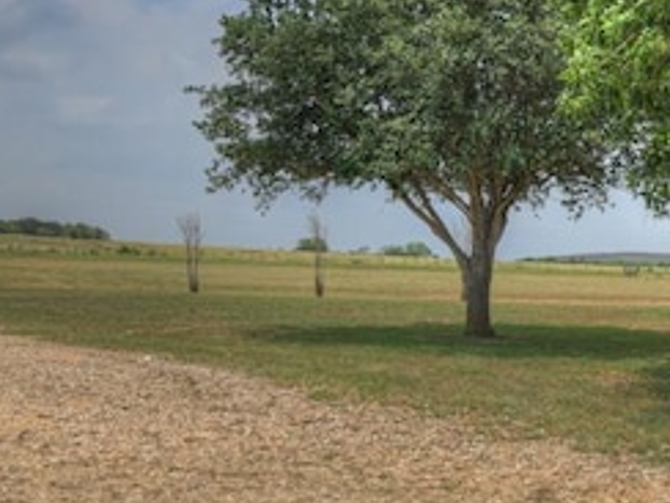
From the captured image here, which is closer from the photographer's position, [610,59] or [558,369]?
[610,59]

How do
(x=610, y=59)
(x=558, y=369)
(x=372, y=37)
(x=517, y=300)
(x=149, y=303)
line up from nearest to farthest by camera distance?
(x=610, y=59)
(x=558, y=369)
(x=372, y=37)
(x=149, y=303)
(x=517, y=300)

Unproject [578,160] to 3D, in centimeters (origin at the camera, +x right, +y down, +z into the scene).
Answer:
(819, -304, 2761)

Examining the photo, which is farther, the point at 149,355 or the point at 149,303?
the point at 149,303

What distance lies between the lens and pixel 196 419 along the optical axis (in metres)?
14.4

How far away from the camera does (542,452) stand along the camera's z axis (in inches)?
459

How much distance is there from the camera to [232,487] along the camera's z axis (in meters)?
10.1

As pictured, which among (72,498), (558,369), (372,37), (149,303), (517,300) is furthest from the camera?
(517,300)

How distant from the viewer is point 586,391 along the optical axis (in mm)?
17417

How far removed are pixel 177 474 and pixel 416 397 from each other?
267 inches

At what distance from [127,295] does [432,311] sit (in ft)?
79.2

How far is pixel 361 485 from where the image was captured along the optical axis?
10.1 metres

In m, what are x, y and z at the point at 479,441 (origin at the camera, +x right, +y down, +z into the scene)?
(2.18, 2.81, 12.43)

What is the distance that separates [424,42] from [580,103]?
1136cm

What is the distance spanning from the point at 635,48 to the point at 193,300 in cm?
4789

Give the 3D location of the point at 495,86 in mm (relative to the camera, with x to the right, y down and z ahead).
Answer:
(4967, -5017, 25479)

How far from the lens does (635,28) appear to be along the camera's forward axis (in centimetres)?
1376

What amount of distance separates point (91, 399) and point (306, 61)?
15659 millimetres

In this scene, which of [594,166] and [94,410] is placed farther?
[594,166]

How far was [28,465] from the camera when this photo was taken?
11.3 metres

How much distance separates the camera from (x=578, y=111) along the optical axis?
50.2 feet

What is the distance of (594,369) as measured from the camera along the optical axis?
21410 millimetres

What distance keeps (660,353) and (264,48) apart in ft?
53.4
